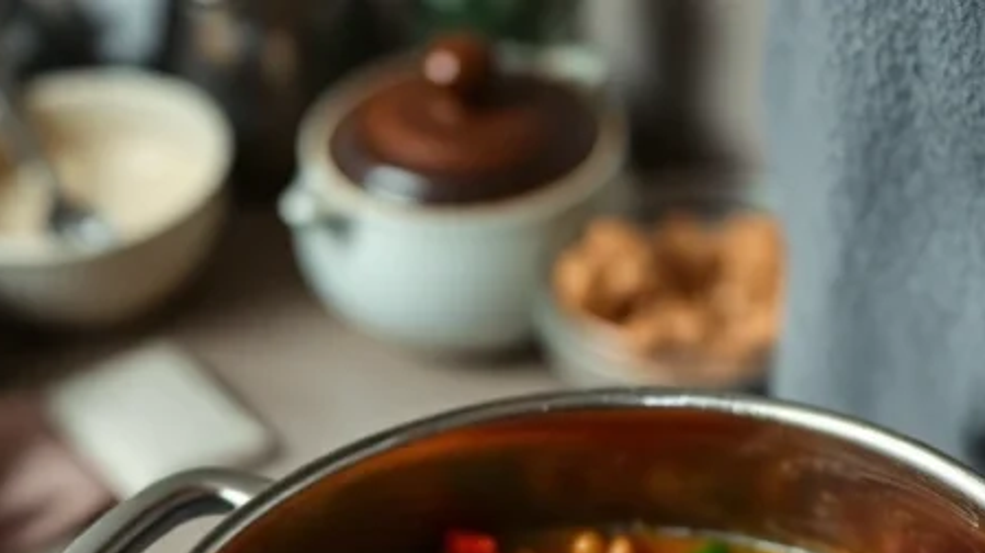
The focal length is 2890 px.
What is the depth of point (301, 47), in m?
1.678
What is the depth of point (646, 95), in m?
1.698
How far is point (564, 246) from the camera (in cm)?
154.6
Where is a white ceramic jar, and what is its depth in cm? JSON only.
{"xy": [450, 192], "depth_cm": 152.8}
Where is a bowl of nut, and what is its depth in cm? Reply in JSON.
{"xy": [668, 295], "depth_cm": 153.5}
